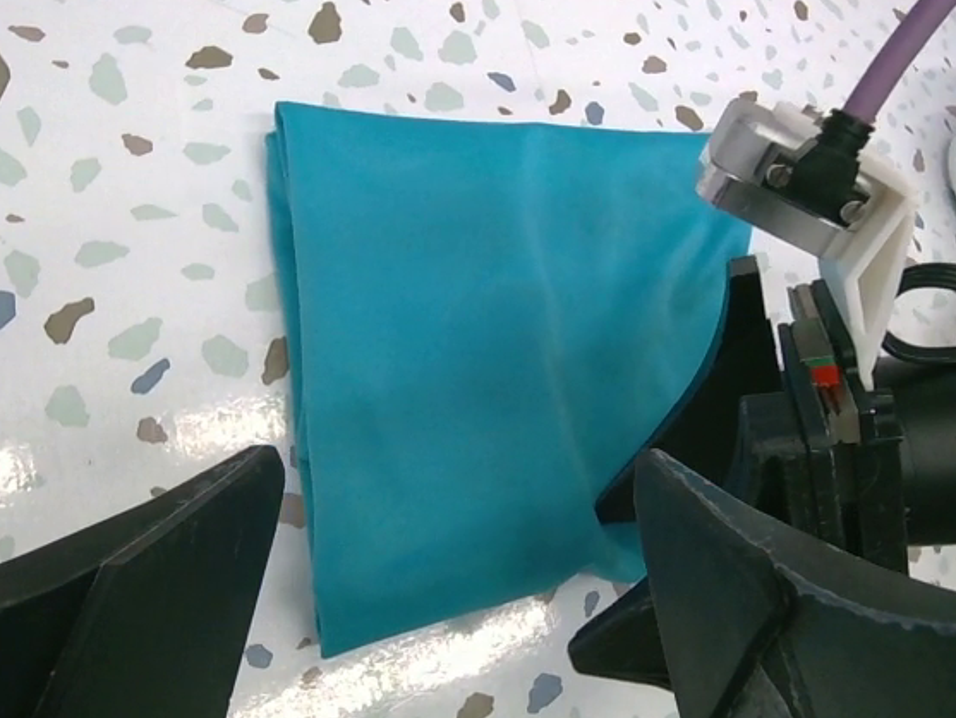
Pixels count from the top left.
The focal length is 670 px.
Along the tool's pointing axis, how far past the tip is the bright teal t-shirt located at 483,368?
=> Approximately 10.7 cm.
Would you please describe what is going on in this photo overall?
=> A folded piece of teal fabric lies on a white surface patterned with irregular green, brown and blue flecks. A black gripper with a metal and white plastic attachment reaches in from the right and is at the fabric's edge. Two more dark gripper fingers are visible in the lower corners of the view.
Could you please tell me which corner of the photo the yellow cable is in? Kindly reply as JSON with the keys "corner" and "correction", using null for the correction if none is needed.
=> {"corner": "top right", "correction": "The cable is purple, not yellow."}
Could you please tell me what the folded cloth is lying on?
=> The folded cloth is lying on a white surface with a multicoloured speckled pattern.
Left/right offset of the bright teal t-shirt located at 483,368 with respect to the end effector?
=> Right 0.5 cm.
